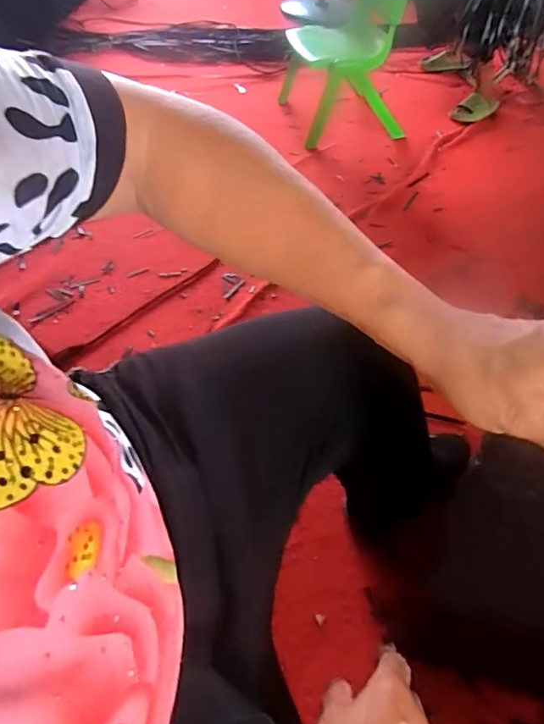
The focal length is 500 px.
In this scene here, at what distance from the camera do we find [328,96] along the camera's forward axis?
1438 millimetres

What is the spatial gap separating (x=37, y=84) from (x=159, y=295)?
969mm

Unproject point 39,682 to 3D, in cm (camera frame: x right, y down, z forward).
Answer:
(-8.1, 11.0, 22.4)

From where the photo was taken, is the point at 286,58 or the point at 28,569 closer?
the point at 28,569

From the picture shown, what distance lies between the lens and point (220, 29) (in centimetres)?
225.3

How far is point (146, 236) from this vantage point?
1275 mm

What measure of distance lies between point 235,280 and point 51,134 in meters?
0.966

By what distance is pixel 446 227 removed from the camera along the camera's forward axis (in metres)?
1.350

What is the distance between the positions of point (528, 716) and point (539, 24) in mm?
1672

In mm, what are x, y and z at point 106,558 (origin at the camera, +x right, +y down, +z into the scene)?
(-73, 84, 269)

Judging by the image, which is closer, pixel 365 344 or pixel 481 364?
pixel 481 364

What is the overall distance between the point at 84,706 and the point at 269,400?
26.2 cm

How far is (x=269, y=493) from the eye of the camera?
438mm

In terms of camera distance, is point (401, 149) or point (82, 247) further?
point (401, 149)

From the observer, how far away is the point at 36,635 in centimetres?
22.5

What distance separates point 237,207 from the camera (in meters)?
0.260

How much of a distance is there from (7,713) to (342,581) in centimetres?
67.2

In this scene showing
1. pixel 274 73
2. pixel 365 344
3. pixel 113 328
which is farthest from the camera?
pixel 274 73

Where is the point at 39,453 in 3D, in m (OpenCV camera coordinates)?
(-0.094, 0.033, 0.235)

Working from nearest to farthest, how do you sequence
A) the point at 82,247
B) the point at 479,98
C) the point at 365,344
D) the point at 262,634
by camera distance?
the point at 262,634 < the point at 365,344 < the point at 82,247 < the point at 479,98

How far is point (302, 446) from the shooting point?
1.505 feet

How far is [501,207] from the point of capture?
130.3cm

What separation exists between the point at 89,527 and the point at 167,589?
0.089 metres
